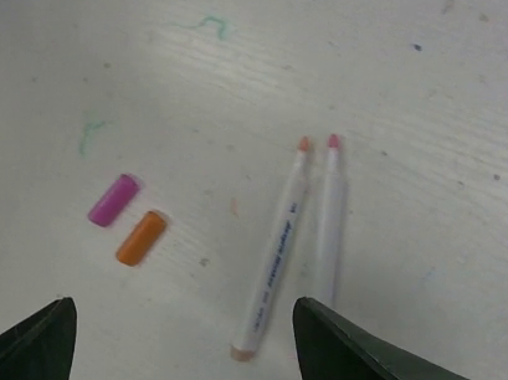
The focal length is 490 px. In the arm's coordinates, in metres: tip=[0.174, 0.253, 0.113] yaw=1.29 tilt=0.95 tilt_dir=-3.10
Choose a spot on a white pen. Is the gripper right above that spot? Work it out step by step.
White pen: at (273, 262)
Going straight down, the gripper lands at: (263, 265)
Gap right in the image ≈ 0.005 m
Gap up in the image ≈ 0.001 m
Image right, in the arm's axes = (cos(yaw), sin(yaw)) = (cos(1.29), sin(1.29)) = (0.277, 0.961)
Image up, in the arm's axes = (-sin(yaw), cos(yaw)) = (-0.961, 0.277)
Move = gap right × image right + gap up × image up = 0.005 × (0.277, 0.961) + 0.001 × (-0.961, 0.277) = (0.000, 0.005) m
Goal = tip + move = (0.174, 0.253) + (0.000, 0.005) = (0.174, 0.258) m
Distance to move = √(0.000² + 0.005²) = 0.005 m
Lined up (within 0.02 m)? 0.005 < 0.02, so yes
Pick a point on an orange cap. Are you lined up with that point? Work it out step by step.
Orange cap: at (149, 229)
Going straight down, the gripper lands at: (263, 265)
Gap right in the image ≈ -0.061 m
Gap up in the image ≈ 0.017 m
Image right, in the arm's axes = (cos(yaw), sin(yaw)) = (cos(1.29), sin(1.29)) = (0.277, 0.961)
Image up, in the arm's axes = (-sin(yaw), cos(yaw)) = (-0.961, 0.277)
Move = gap right × image right + gap up × image up = -0.061 × (0.277, 0.961) + 0.017 × (-0.961, 0.277) = (-0.033, -0.054) m
Goal = tip + move = (0.174, 0.253) + (-0.033, -0.054) = (0.141, 0.199) m
Distance to move = √((-0.033)² + (-0.054)²) = 0.063 m
Lined up (within 0.02 m)? 0.063 ≥ 0.02, so no
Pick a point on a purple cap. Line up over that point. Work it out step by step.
Purple cap: at (122, 191)
Going straight down, the gripper lands at: (263, 265)
Gap right in the image ≈ -0.078 m
Gap up in the image ≈ 0.037 m
Image right, in the arm's axes = (cos(yaw), sin(yaw)) = (cos(1.29), sin(1.29)) = (0.277, 0.961)
Image up, in the arm's axes = (-sin(yaw), cos(yaw)) = (-0.961, 0.277)
Move = gap right × image right + gap up × image up = -0.078 × (0.277, 0.961) + 0.037 × (-0.961, 0.277) = (-0.057, -0.065) m
Goal = tip + move = (0.174, 0.253) + (-0.057, -0.065) = (0.117, 0.188) m
Distance to move = √((-0.057)² + (-0.065)²) = 0.086 m
Lined up before moving (within 0.02 m)? 0.086 ≥ 0.02, so no
